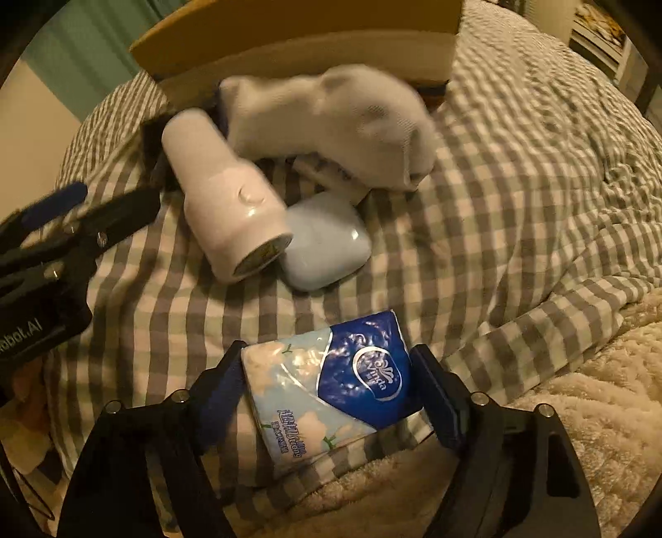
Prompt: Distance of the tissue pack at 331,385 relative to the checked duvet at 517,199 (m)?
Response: About 0.139 m apart.

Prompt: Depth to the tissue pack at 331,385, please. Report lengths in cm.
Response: It's about 9.4 cm away.

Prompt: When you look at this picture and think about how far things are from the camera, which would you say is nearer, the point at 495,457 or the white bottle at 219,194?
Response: The point at 495,457 is nearer the lens.

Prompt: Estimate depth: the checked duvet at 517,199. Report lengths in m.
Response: The camera is 0.113 m from the checked duvet at 517,199.

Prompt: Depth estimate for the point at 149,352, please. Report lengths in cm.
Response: Depth: 9.0 cm.

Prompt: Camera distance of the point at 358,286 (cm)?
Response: Approximately 13.0 cm.

